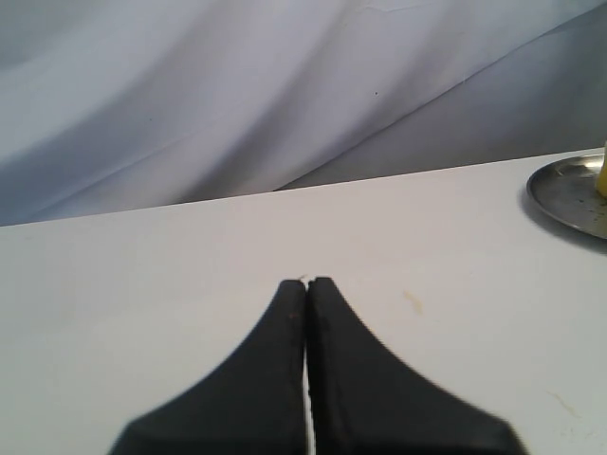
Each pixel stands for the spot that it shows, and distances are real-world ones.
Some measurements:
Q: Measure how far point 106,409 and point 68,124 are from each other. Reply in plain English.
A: In the real scene, point 106,409 and point 68,124 are separated by 0.435 m, point to point.
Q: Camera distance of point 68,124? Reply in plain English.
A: Along the camera's viewing axis, point 68,124 is 0.633 m out.
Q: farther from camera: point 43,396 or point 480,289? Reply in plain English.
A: Of point 43,396 and point 480,289, the one sitting further away is point 480,289.
